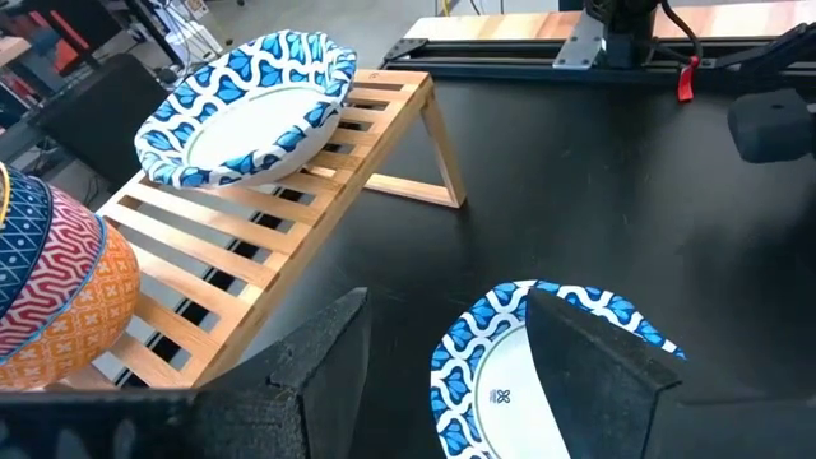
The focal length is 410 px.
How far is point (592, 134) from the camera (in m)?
0.491
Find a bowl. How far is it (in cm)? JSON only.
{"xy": [245, 121], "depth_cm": 37.9}
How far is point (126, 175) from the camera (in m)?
2.387
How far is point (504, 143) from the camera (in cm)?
52.8
